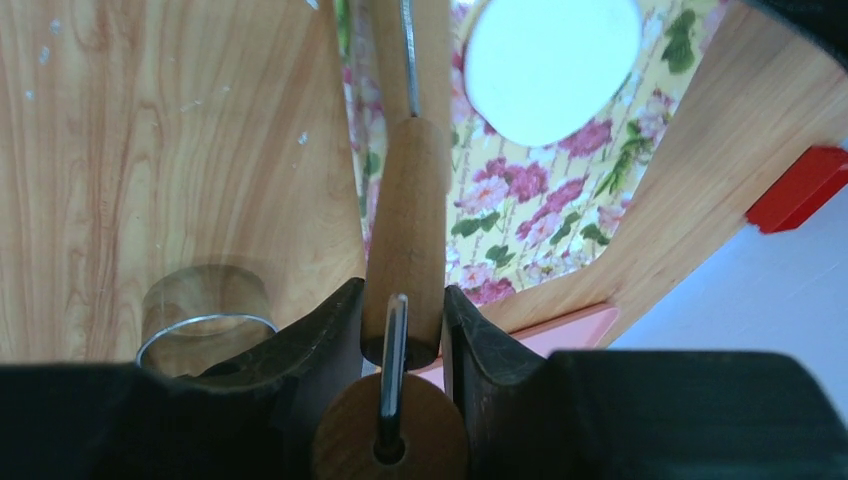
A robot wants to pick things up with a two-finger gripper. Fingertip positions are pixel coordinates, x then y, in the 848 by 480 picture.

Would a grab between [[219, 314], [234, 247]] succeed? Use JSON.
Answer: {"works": true}

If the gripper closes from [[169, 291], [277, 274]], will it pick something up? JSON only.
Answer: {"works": false, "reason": "finger_hits_object"}

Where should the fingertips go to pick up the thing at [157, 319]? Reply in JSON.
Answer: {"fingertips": [[126, 315], [279, 294]]}

